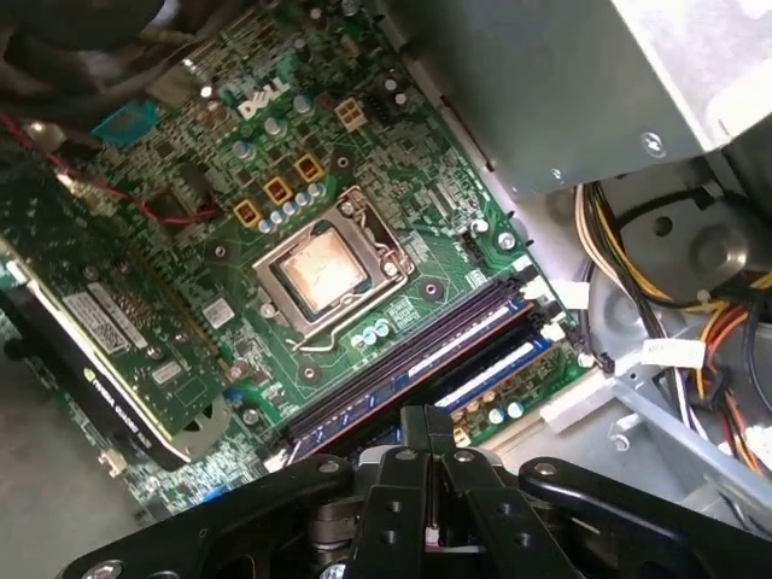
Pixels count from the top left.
(1) In the robot's view, is the CPU socket at column 328, row 274 narrower than 6 inches? Write 1 for yes and 0 for no.
Solution: 1
(2) To move the motherboard at column 269, row 252 onto the spot where the CPU socket at column 328, row 274 is, which way and how far in camera left/right, up/down and forward/back? In inches, please.
Solution: right: 1.1 inches; down: 0.4 inches; back: 0.0 inches
